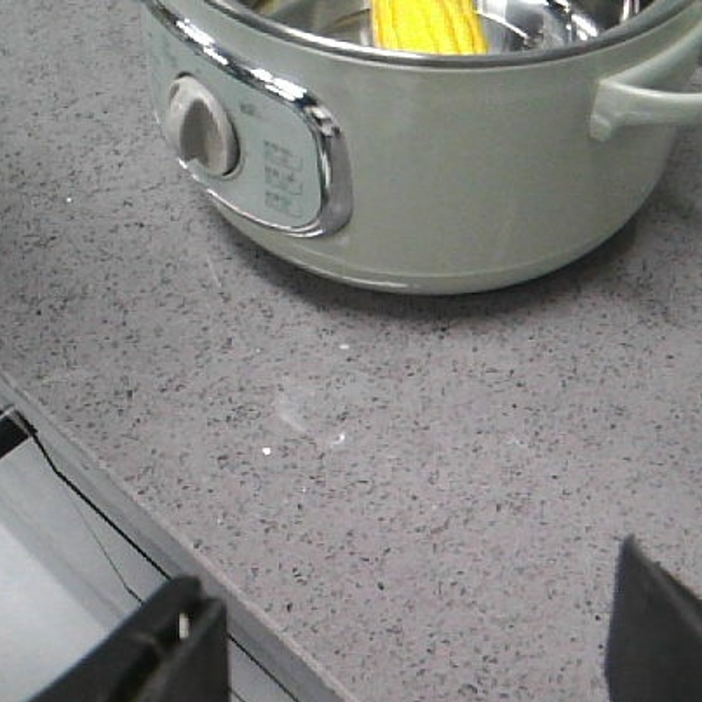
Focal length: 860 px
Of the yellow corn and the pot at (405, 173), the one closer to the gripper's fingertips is the pot.
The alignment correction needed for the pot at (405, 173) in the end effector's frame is 2 mm to the left and 37 mm up.
